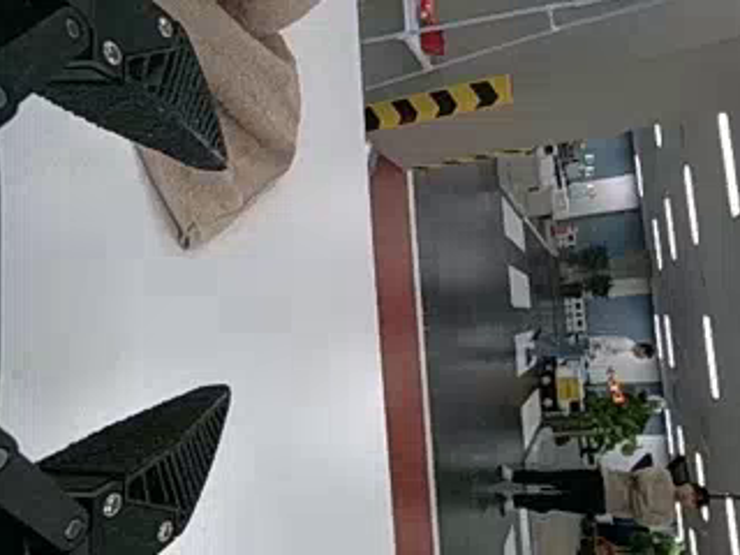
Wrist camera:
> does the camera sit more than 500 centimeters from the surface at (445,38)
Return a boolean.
False
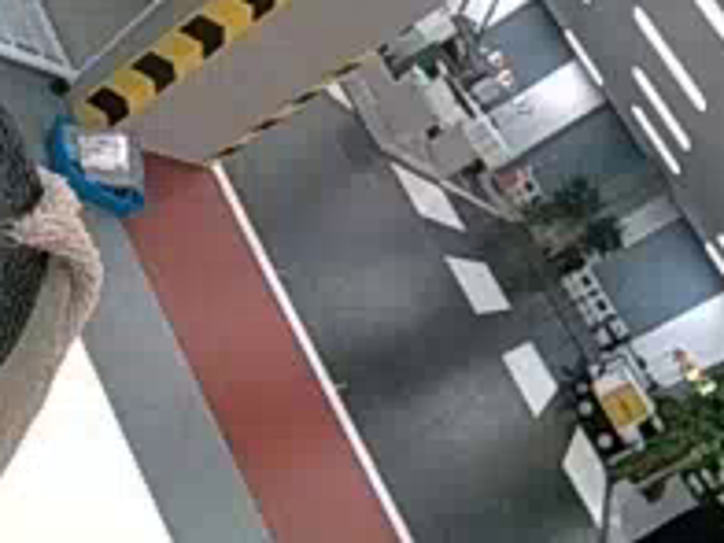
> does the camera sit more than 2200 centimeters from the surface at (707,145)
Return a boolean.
False
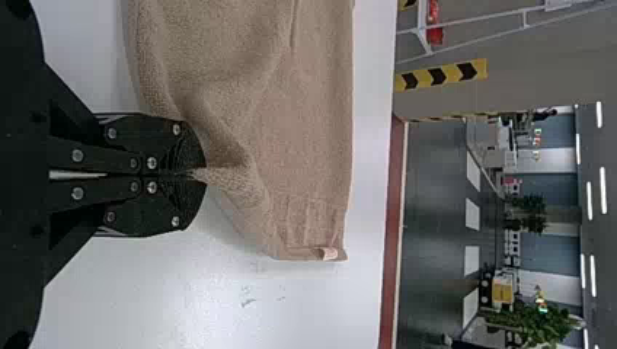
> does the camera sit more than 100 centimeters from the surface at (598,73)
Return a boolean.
True
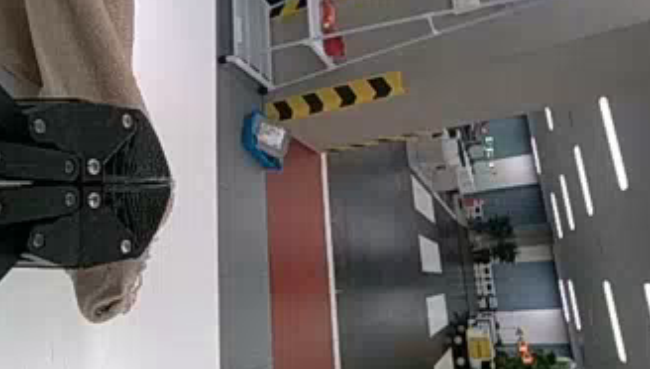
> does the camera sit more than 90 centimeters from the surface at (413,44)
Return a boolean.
True
